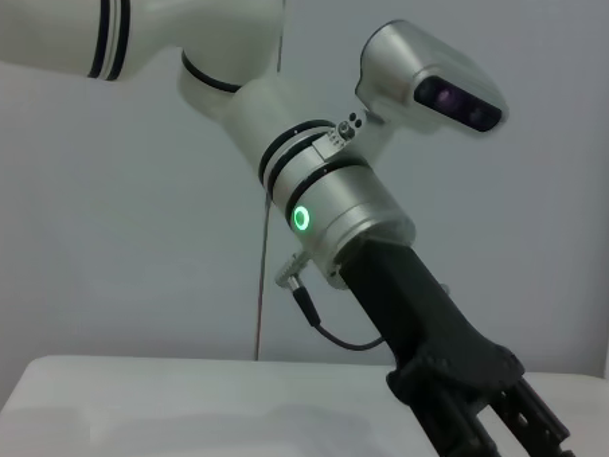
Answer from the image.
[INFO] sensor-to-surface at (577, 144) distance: 80.8 centimeters
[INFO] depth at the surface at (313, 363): 82.1 centimeters
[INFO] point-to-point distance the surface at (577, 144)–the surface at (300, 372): 34.9 centimeters
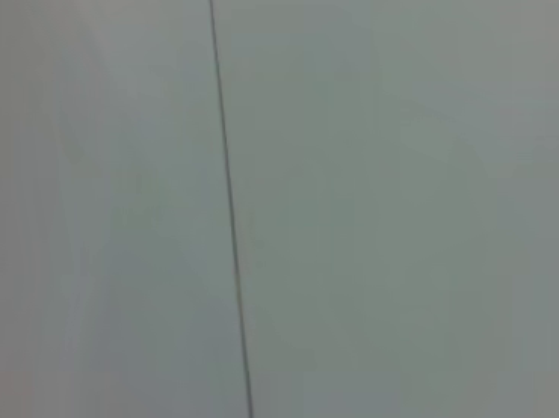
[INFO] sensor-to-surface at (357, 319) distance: 64.0 centimeters
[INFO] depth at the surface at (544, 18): 59.5 centimeters
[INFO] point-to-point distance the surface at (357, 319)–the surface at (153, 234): 18.7 centimeters
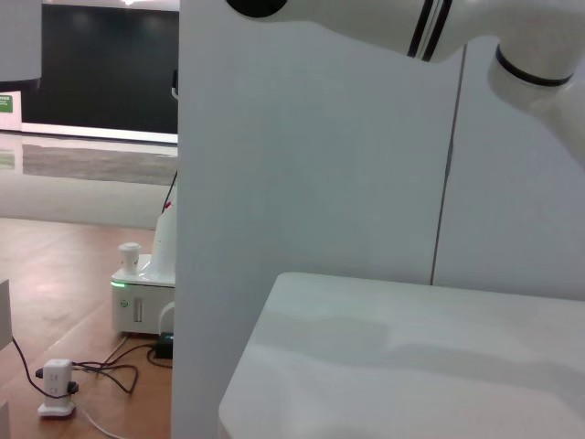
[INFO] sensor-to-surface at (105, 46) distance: 456.1 centimeters
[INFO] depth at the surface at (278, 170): 77.3 centimeters
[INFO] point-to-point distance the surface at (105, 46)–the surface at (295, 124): 431.8 centimeters
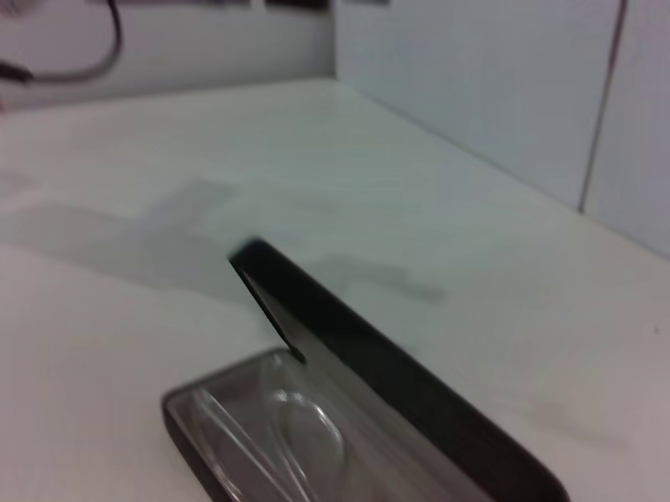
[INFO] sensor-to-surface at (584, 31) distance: 43.4 centimeters
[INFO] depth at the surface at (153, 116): 61.5 centimeters
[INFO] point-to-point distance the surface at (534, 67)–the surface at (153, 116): 35.4 centimeters
